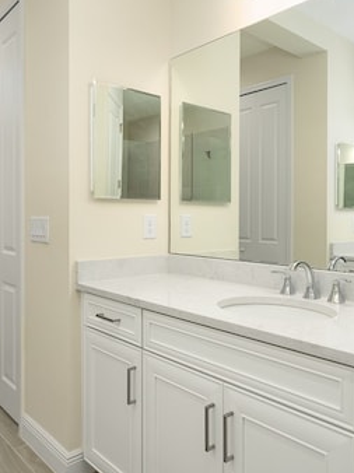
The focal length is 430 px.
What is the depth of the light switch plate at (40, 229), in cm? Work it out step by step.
Edges: (39, 216), (39, 242)
Actual size ≈ 13.3 cm
Size in pixels = 242 - 216 = 26 px
Distance from the camera = focal length × actual size / size in pixels = 430 × 13.3 / 26 = 220.0 cm
